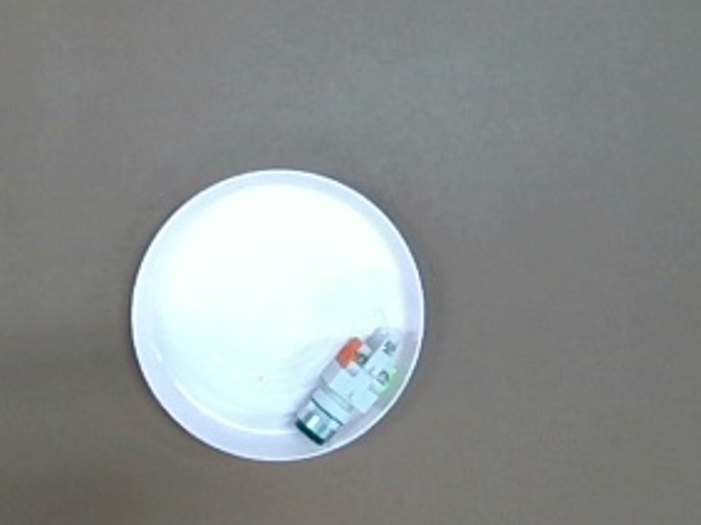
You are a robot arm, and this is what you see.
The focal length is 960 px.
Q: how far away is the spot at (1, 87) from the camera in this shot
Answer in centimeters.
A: The camera is 58.9 cm from the spot at (1, 87).
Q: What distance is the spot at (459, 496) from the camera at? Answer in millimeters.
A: I'd say 644 mm.
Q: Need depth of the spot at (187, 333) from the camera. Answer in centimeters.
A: Looks like 61.0 cm.
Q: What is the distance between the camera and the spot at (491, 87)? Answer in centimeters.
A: The camera is 63.2 cm from the spot at (491, 87).
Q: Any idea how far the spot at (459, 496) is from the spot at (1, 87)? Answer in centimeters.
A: approx 39.8 cm
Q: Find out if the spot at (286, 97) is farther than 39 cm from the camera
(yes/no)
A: yes
